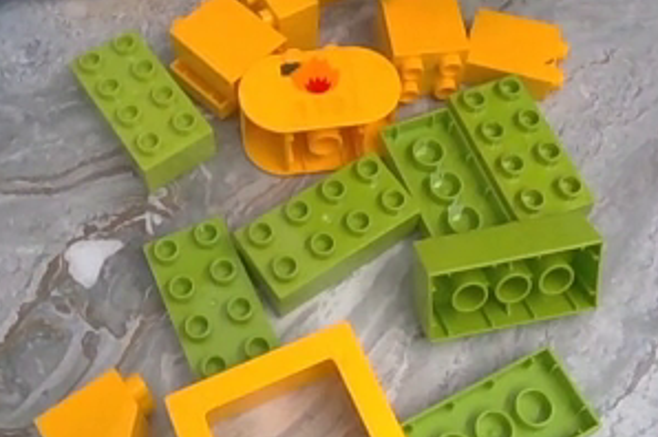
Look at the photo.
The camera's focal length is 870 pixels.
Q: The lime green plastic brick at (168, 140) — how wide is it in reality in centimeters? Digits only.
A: 3.1
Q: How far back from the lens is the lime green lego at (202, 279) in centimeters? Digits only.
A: 31.6
